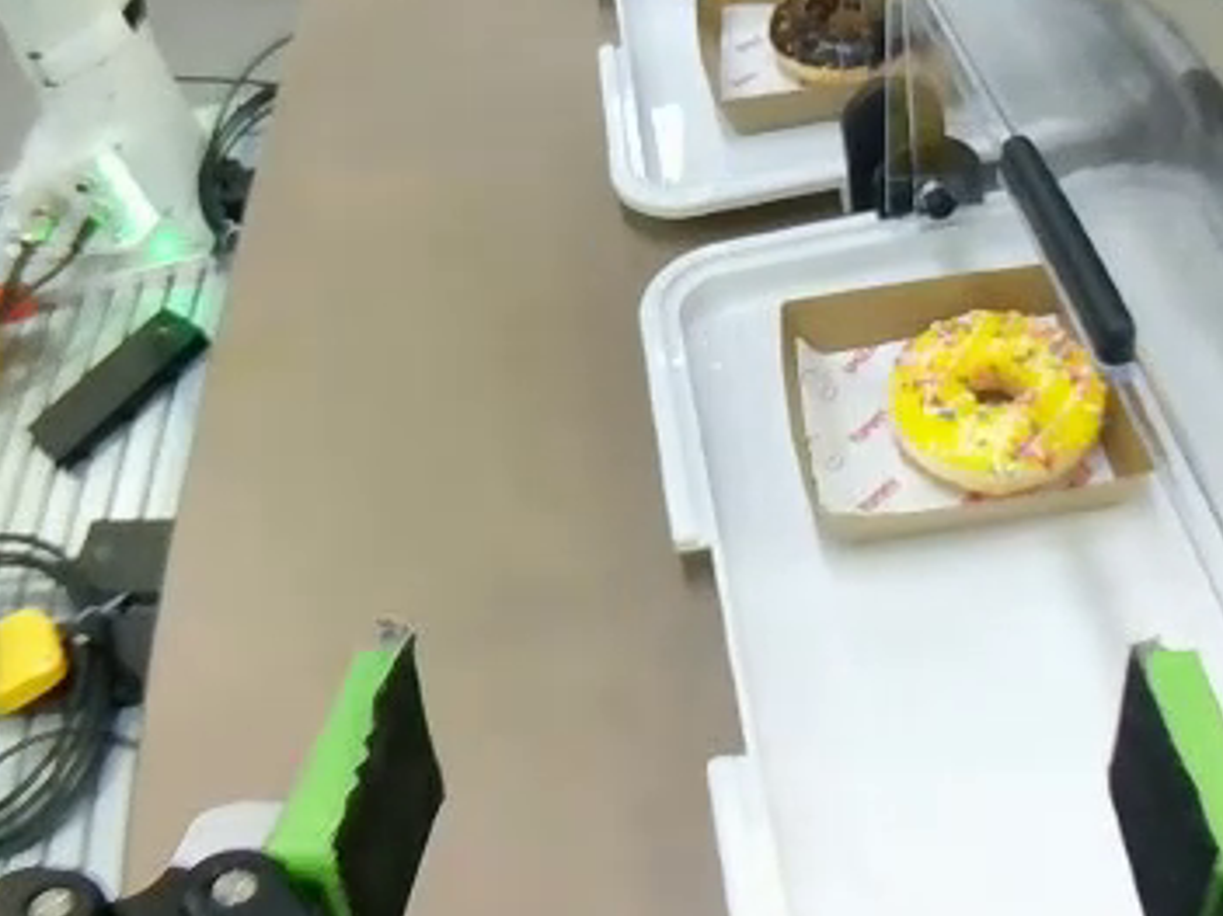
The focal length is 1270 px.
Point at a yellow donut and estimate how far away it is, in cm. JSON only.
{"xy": [998, 395], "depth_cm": 53.8}
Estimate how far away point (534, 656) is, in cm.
51.4
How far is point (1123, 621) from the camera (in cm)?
47.4
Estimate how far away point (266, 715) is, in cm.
50.8
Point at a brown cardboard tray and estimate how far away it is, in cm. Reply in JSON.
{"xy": [841, 322], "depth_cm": 59.4}
